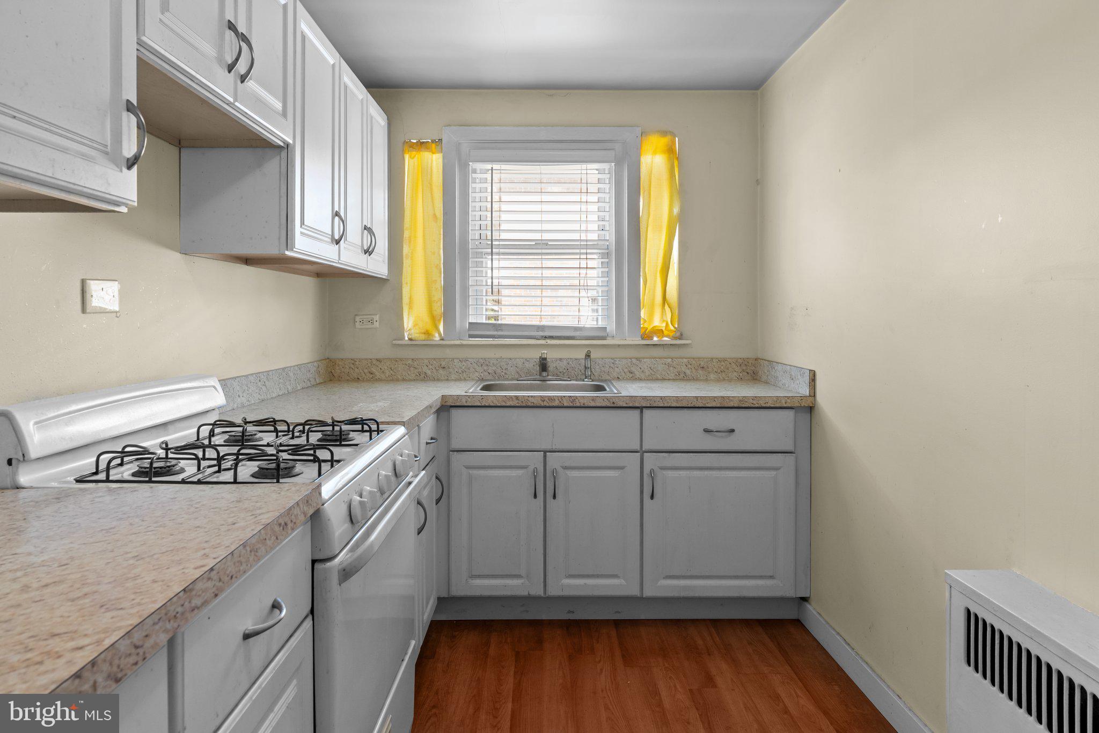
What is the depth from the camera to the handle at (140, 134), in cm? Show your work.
Edge pixels: (130, 100), (130, 170)
True size across the view ≈ 12.1 cm
Size in pixels = 170 - 100 = 70 px
Focal length ≈ 670 px
Depth = focal length × true size / size in pixels = 670 × 12.1 / 70 = 115.8 cm
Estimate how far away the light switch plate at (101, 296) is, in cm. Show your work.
Edge pixels: (82, 296), (119, 296)
True size across the view ≈ 8.8 cm
Size in pixels = 119 - 82 = 37 px
Depth = focal length × true size / size in pixels = 670 × 8.8 / 37 = 159.4 cm
